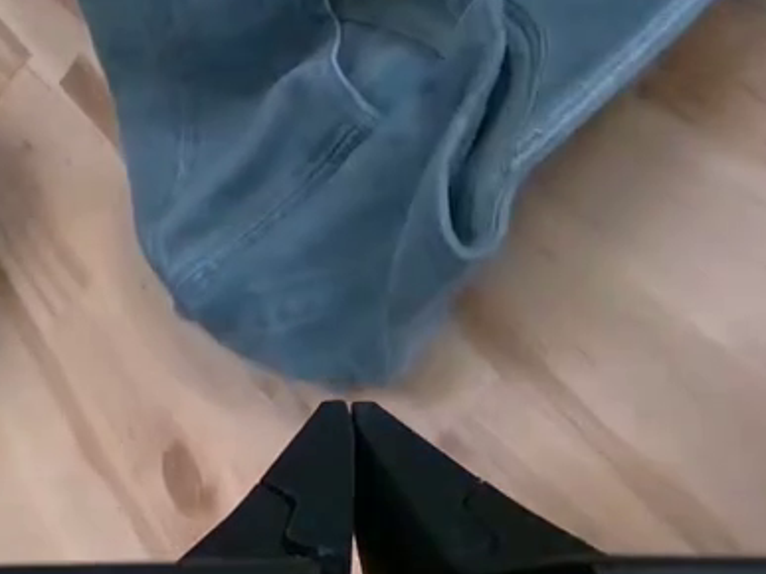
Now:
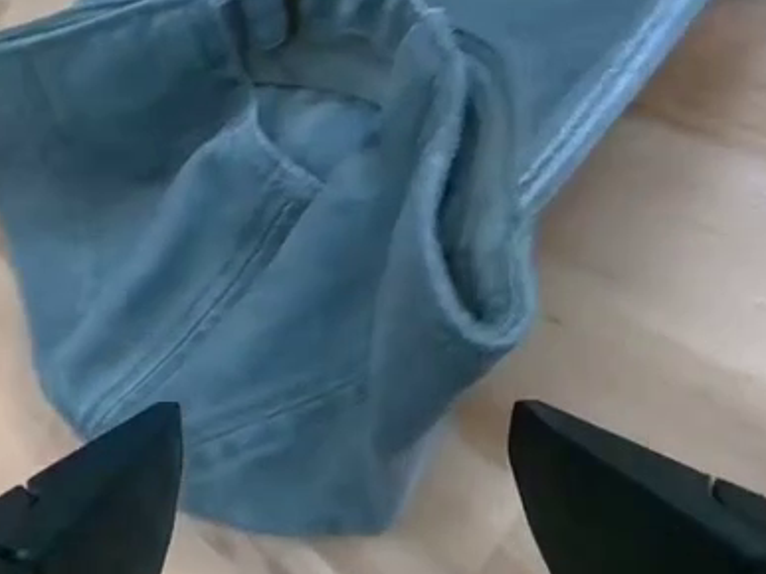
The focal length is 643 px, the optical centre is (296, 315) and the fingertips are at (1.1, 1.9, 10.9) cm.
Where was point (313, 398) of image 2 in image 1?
[348, 284]
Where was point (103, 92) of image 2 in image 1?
[217, 14]
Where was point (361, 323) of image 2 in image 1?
[392, 234]
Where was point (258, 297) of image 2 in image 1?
[318, 202]
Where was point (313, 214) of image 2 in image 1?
[371, 142]
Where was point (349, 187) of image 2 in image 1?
[403, 123]
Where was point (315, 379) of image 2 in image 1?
[353, 270]
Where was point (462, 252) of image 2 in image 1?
[466, 190]
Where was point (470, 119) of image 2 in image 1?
[499, 89]
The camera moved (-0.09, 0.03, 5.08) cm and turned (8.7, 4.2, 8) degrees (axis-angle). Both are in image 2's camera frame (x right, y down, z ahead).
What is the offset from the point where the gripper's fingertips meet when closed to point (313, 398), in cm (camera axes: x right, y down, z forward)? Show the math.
Same point in image 1: (348, 284)
Lens distortion: small
With the camera's turn undone = (348, 284) rotated by (-8.7, -4.2, -8) degrees = (303, 378)
Parallax in y = 378 − 398 = -20 px
Pixels from centre = 378 − 315 = 63 px
Depth = (focal length × move down − pixels from centre × move ahead) / parallax = (643 × 0.03 − 63 × 5.08) / (-20) = (19.29 − 320.04) / (-20) = -300.75 / (-20) = 15.0 cm
Right of the camera = (x − centre x) × depth / focal length = (313 − 296) × 15.0 / 643 = 0.4 cm
Down from the camera = (y − centre y) × depth / focal length = (398 − 315) × 15.0 / 643 = 1.9 cm
Offset = (right, down, depth) − fingertips = (0.4, 1.9, 15.0) − (1.1, 1.9, 10.9) = (-0.7, 0.0, 4.1) cm
Would the fingertips close on that exact spot? no
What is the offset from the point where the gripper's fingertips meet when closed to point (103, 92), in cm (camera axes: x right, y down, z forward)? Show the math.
Same point in image 1: (217, 14)
Lens distortion: small
With the camera's turn undone = (217, 14) rotated by (-8.7, -4.2, -8) degrees = (141, 139)
Parallax in y = 139 − 92 = 47 px
Pixels from centre = 139 − 315 = -176 px
Depth = (focal length × move down − pixels from centre × move ahead) / parallax = (643 × 0.03 − (-176) × 5.08) / 47 = (19.29 − (-894.08)) / 47 = 913.37 / 47 = 19.4 cm
Right of the camera = (x − centre x) × depth / focal length = (103 − 296) × 19.4 / 643 = -5.8 cm
Down from the camera = (y − centre y) × depth / focal length = (92 − 315) × 19.4 / 643 = -6.7 cm
Offset = (right, down, depth) − fingertips = (-5.8, -6.7, 19.4) − (1.1, 1.9, 10.9) = (-6.9, -8.6, 8.5) cm
Would the fingertips close on that exact spot? no
